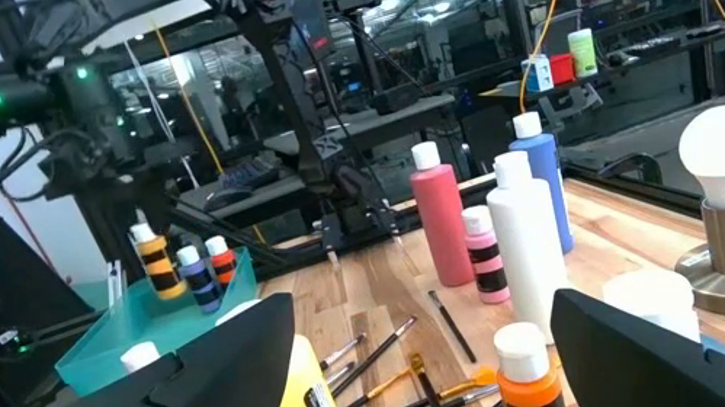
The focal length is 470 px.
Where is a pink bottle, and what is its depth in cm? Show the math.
Position in the image: (438, 196)
Opposite edges: (422, 142), (461, 284)
Size in the image = sqrt((461 - 422)^2 + (284 - 142)^2) = 147 px
True size: about 16.9 cm
Distance = focal length * true size / size in the image = 470 * 16.9 / 147 = 54.0 cm
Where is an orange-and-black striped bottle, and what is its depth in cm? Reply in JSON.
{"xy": [528, 374], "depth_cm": 24.7}
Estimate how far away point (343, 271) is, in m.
0.70
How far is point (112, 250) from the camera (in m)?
0.71
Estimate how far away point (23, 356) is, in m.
0.75
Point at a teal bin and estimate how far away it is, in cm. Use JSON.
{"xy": [143, 319], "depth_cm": 71.4}
